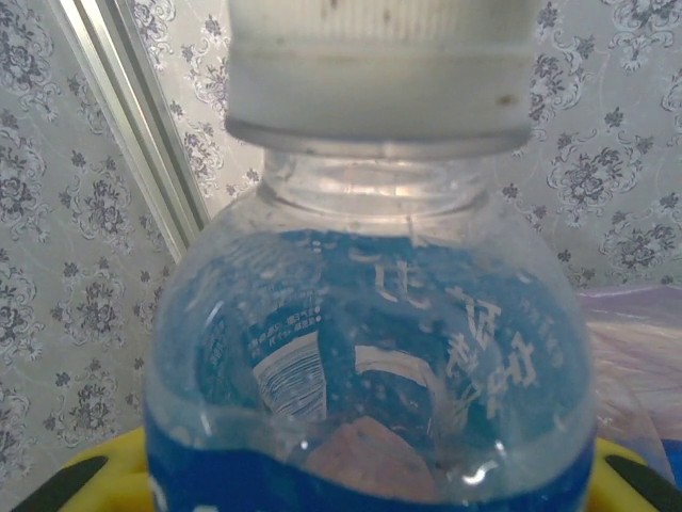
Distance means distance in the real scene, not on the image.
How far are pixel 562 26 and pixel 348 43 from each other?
0.440 feet

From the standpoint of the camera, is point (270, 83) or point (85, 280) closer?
point (270, 83)

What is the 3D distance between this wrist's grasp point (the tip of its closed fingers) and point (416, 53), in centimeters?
25.2

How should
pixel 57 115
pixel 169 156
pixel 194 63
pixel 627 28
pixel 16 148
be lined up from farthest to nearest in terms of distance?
pixel 169 156 → pixel 194 63 → pixel 57 115 → pixel 16 148 → pixel 627 28

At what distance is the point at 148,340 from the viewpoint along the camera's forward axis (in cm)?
42.7

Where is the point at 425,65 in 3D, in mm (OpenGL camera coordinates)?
(53, 128, -279)

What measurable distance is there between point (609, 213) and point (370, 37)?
235 mm

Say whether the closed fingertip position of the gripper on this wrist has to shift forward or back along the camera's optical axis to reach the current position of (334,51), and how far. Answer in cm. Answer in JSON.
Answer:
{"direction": "forward", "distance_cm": 18.3}

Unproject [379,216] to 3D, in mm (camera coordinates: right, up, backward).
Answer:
(25, 30, -315)

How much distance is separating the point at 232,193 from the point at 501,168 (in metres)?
0.253

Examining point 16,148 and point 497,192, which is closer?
point 16,148

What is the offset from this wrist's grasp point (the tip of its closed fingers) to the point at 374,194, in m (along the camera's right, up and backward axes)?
(0.020, 0.082, -0.224)

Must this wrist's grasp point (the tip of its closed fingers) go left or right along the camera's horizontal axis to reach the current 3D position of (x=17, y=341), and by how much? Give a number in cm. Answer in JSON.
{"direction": "left", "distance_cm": 23.2}

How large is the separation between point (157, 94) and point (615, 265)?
42.7 centimetres

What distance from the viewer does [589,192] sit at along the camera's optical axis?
32.8 centimetres

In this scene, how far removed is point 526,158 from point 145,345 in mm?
394

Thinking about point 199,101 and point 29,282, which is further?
point 199,101

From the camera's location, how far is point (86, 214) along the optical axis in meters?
0.337

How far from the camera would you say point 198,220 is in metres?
0.442

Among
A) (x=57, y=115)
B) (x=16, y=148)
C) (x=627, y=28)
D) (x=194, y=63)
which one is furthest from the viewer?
(x=194, y=63)

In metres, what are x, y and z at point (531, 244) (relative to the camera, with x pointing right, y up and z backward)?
(0.161, 0.010, -0.363)

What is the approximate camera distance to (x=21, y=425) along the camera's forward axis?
0.981 feet

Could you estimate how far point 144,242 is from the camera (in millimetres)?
405

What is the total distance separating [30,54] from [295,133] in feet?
0.605

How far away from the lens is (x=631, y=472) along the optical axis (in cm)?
6.5

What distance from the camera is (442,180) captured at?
32.8 cm

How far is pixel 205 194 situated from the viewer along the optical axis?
430 mm
